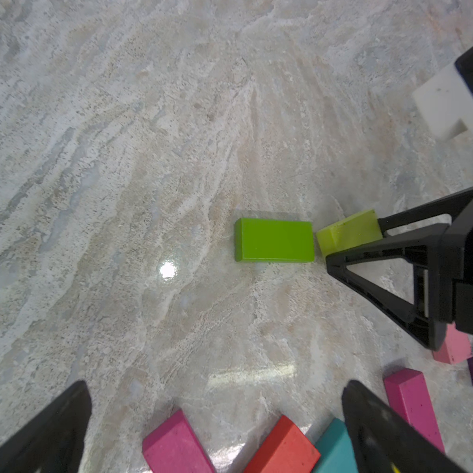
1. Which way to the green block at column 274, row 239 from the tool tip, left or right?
Right, I think.
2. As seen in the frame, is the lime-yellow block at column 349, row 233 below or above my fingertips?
The lime-yellow block at column 349, row 233 appears above the fingertips in the frame.
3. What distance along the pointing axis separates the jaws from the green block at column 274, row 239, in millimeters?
About 114 mm.
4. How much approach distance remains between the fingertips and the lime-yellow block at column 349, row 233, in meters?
0.128 m more.
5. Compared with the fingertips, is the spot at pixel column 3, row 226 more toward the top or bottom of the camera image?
The spot at pixel column 3, row 226 is nearer the top of the camera image than the fingertips.
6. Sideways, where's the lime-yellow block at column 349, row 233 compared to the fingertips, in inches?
Something like 4.1 in to the right.
